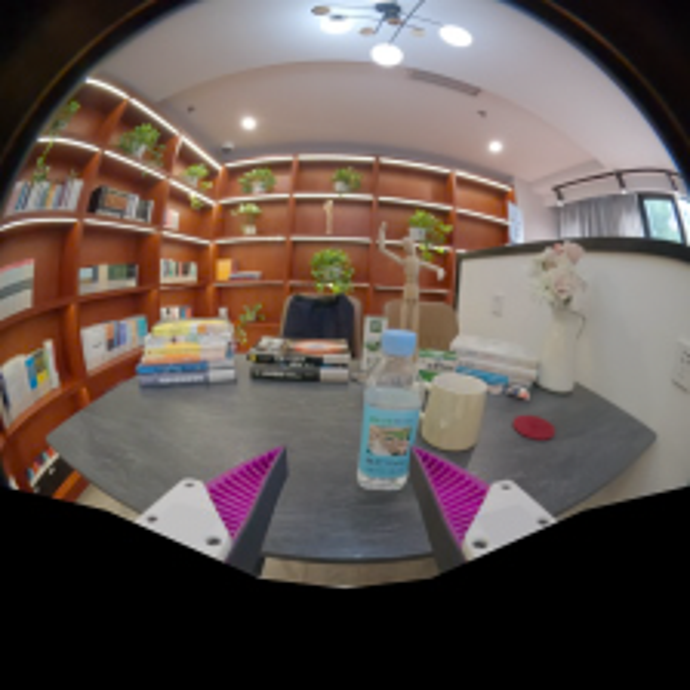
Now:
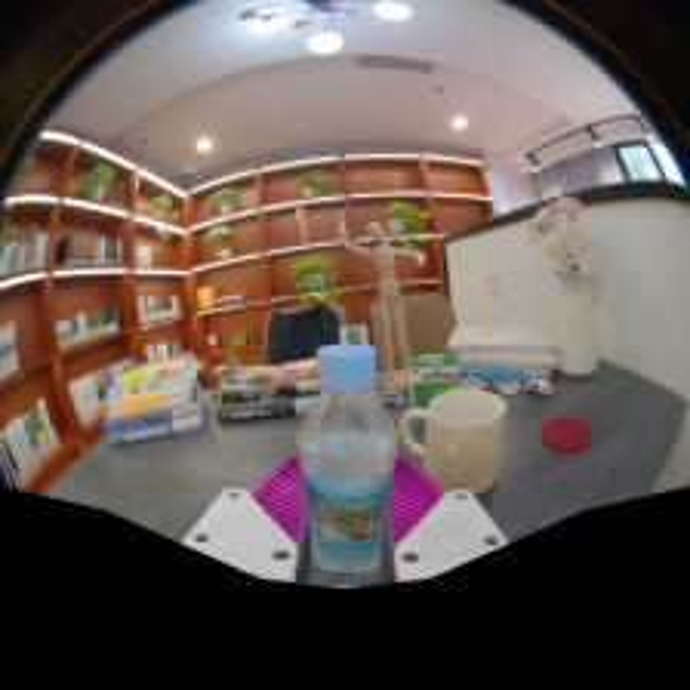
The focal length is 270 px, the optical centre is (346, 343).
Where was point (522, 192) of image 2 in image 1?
[542, 222]
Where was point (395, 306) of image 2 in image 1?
[413, 307]
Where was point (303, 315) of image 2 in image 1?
[322, 302]
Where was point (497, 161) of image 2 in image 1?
[524, 189]
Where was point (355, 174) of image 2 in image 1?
[387, 177]
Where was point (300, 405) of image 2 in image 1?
[324, 373]
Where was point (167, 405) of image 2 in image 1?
[205, 356]
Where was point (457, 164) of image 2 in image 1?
[485, 185]
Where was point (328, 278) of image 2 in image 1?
[345, 272]
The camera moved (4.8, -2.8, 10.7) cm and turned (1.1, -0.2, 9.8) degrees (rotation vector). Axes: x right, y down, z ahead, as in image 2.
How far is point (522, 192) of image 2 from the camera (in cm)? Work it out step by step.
Same point in image 1: (542, 222)
Lens distortion: too large to triangulate
Estimated depth ~ 212.4 cm
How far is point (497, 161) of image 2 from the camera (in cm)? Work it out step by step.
Same point in image 1: (524, 189)
Lens distortion: too large to triangulate
Estimated depth ~ 206.9 cm
